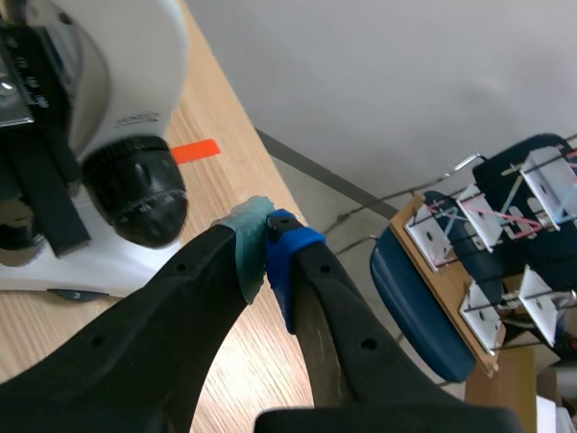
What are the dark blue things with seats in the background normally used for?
Sitting on.
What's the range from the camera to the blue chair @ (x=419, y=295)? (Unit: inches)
about 38.6 inches
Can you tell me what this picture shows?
A black gripper with teal and blue coverings on its fingertips is over a wooden surface beside a white device with black parts, with dark blue chairs and a wooden board holding white brackets in the background.
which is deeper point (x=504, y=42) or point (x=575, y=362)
point (x=575, y=362)
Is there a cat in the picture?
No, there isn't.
